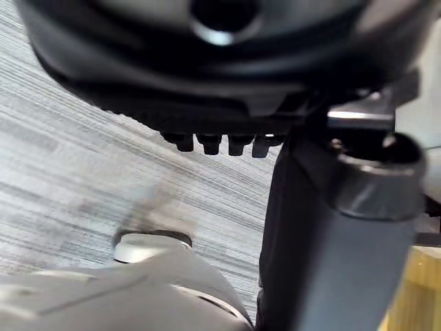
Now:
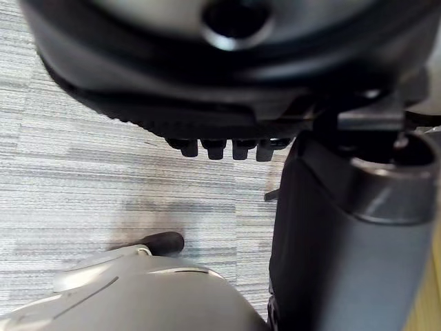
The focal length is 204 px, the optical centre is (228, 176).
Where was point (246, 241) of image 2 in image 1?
hidden
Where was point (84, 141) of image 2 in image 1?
hidden
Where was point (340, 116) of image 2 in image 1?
moved
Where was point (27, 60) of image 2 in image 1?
hidden
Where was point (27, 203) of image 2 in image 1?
[116, 163]
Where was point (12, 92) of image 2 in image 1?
hidden
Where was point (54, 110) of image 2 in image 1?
hidden
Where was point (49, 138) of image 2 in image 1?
hidden
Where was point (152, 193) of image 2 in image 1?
[215, 189]
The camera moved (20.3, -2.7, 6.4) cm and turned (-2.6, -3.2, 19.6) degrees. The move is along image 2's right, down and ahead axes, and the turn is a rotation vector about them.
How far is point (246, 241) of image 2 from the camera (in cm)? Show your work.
Same point in image 1: hidden, so can't triangulate
Estimated depth ≈ 58.2 cm
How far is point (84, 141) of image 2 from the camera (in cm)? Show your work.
Same point in image 1: hidden, so can't triangulate
Estimated depth ≈ 50.3 cm
